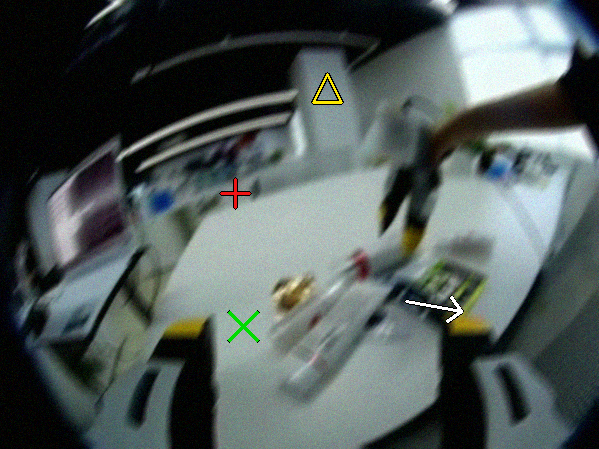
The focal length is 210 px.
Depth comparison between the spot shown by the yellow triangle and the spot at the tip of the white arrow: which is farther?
spot shown by the yellow triangle
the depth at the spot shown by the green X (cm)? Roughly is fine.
27
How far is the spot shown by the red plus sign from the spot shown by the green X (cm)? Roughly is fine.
217
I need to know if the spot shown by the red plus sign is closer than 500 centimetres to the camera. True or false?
true
